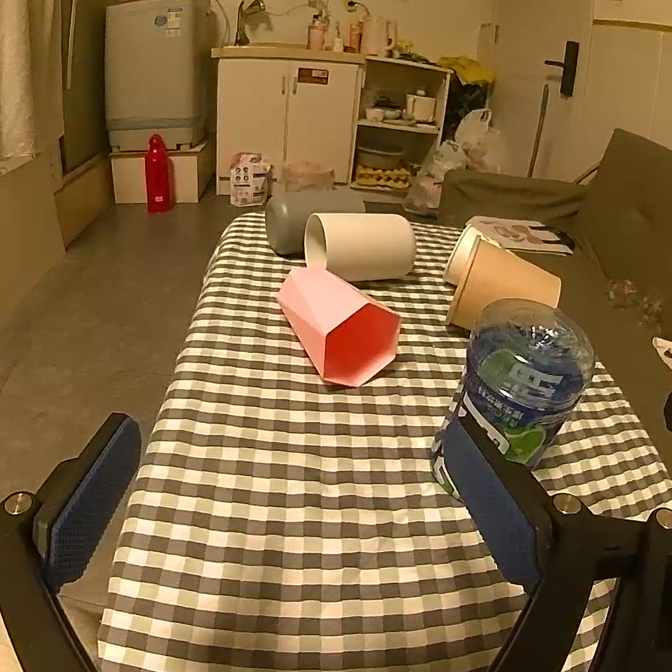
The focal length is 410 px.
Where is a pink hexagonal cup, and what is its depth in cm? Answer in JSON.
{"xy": [340, 328], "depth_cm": 25.6}
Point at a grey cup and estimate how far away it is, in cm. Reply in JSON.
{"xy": [299, 217], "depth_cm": 41.9}
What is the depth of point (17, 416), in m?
0.799
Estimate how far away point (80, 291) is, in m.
1.268
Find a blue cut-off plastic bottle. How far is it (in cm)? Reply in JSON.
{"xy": [515, 394], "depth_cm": 16.3}
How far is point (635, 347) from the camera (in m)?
0.663
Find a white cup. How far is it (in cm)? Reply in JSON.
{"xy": [363, 246], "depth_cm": 37.3}
